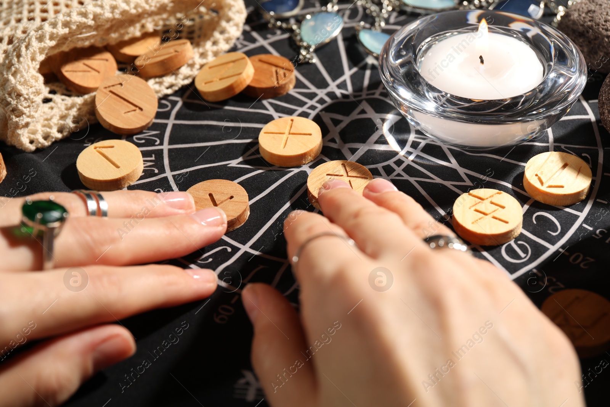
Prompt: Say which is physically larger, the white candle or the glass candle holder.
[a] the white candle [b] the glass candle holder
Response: b

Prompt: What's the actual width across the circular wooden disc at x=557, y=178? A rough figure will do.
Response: 25 mm

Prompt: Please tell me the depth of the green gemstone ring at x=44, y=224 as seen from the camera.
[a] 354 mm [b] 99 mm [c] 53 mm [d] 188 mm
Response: d

